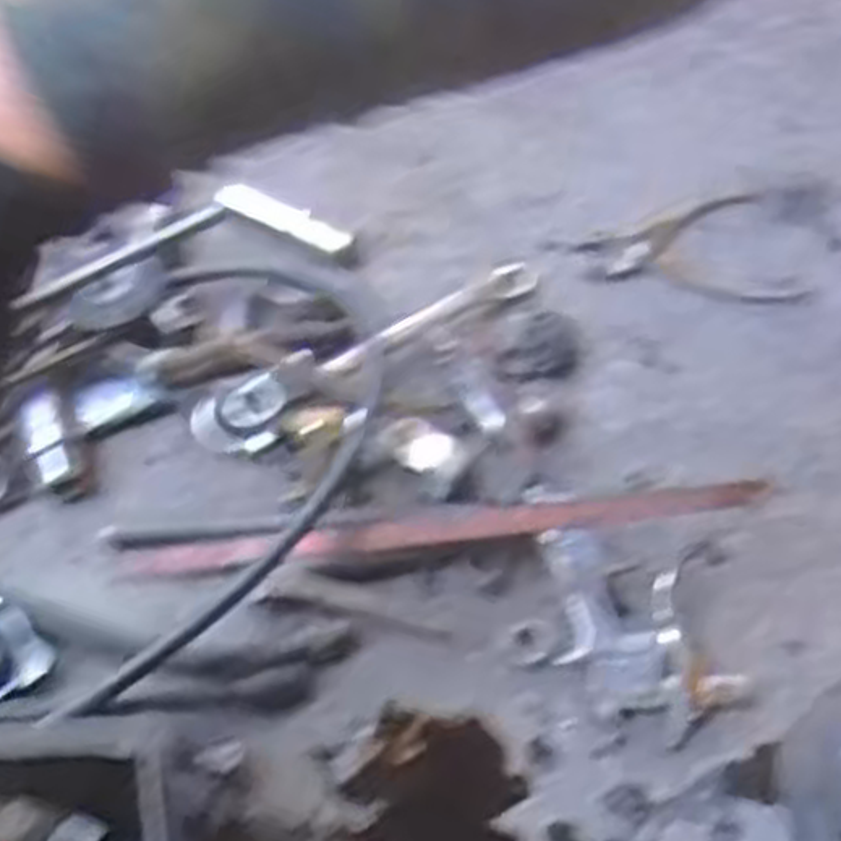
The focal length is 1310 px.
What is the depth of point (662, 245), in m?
0.740
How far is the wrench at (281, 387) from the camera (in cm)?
67.3
